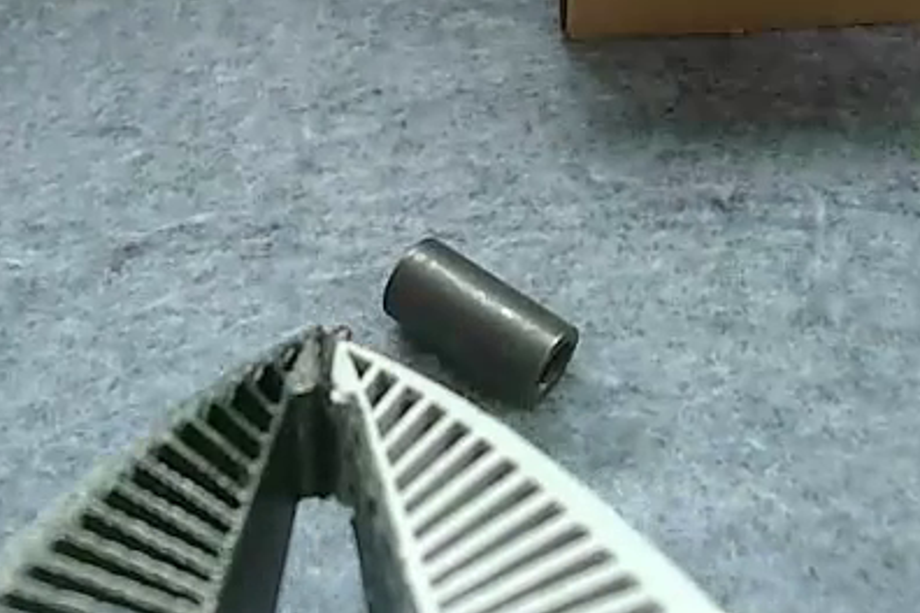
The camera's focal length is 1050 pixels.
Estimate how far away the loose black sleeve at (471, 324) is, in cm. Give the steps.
Actual size ~ 3.7 cm
Opposite edges: (392, 274), (558, 380)
Size in pixels = sqrt((558 - 392)**2 + (380 - 274)**2) = 197 px
Depth = focal length * actual size / size in pixels = 1050 * 3.7 / 197 = 19.7 cm
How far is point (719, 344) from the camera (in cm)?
20.0
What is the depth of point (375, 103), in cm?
24.3
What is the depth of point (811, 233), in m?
0.211
